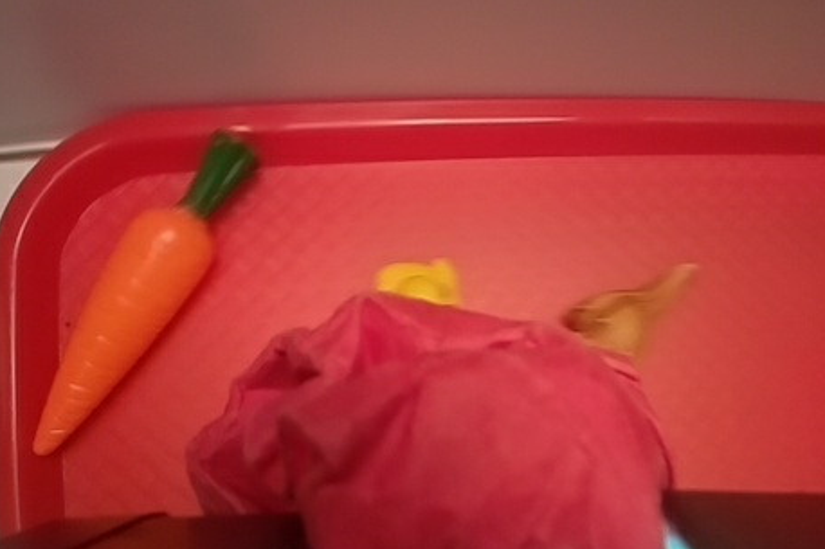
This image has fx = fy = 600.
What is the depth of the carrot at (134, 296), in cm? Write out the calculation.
Actual size ≈ 12.9 cm
Edges: (33, 449), (239, 140)
Apparent size = √((239 - 33)² + (449 - 140)²) = 371 px
Distance from the camera = focal length · actual size / apparent size = 600 · 12.9 / 371 = 20.9 cm
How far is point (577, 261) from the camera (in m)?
0.244
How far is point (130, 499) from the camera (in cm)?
20.7
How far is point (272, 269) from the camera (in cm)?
22.4
